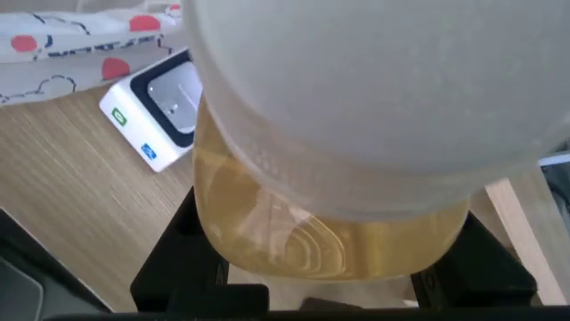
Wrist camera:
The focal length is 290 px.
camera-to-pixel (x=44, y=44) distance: 0.203 m.
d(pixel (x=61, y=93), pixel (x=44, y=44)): 0.071 m.
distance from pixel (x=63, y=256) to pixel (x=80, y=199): 0.053 m.
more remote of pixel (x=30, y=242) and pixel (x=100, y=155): Pixel (x=100, y=155).
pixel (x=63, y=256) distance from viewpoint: 0.261 m.
